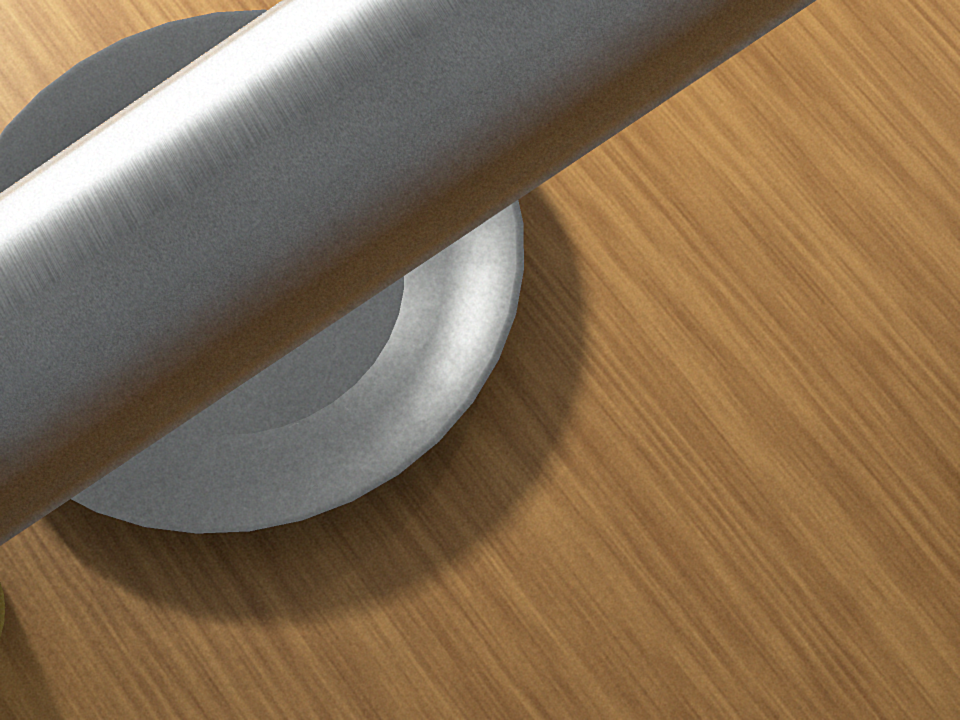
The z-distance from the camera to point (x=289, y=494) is 95 cm.
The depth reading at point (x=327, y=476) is 95 cm.
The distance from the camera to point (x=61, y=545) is 97 cm.
